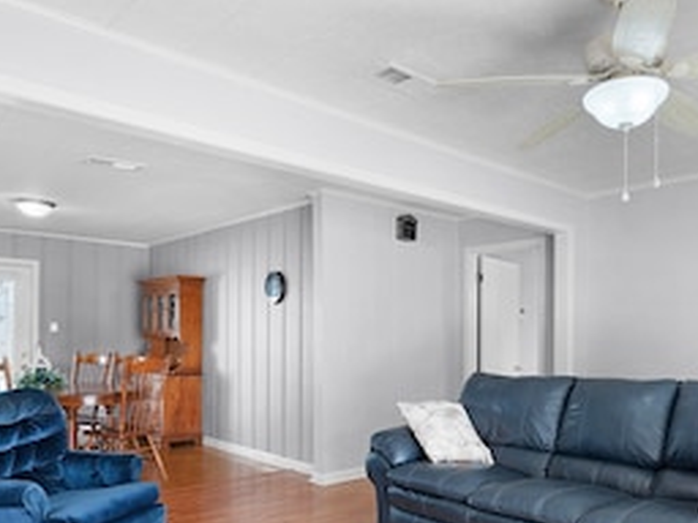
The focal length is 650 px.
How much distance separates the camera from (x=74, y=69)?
10.0 feet

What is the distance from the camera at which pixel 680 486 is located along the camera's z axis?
8.80 feet

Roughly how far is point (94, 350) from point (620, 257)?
6376 millimetres

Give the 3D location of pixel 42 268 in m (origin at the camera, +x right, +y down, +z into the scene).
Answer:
(-3.52, 0.19, 8.28)

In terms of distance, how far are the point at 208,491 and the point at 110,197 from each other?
111 inches

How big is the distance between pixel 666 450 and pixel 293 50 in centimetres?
259

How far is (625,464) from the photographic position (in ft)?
9.71

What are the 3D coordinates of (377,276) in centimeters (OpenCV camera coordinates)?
(30, 18, 577)

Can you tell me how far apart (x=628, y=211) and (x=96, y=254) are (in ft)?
20.9

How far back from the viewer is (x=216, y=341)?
24.1 feet

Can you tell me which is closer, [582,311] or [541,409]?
[541,409]

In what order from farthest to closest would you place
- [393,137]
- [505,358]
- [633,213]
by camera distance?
[505,358], [633,213], [393,137]

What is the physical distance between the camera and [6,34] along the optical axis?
291 cm

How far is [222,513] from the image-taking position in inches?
175

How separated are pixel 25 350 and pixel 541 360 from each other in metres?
5.95

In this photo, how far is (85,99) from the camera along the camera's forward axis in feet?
10.00

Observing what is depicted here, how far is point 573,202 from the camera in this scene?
18.2 feet

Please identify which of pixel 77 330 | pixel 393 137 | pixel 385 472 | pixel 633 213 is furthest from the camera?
pixel 77 330

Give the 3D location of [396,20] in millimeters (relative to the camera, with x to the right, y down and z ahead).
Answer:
(234, -980, 2889)

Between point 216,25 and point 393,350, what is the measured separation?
3449 millimetres

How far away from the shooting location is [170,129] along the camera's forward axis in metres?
3.29

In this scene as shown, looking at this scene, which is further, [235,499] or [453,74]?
[235,499]

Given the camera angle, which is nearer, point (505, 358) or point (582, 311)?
point (582, 311)
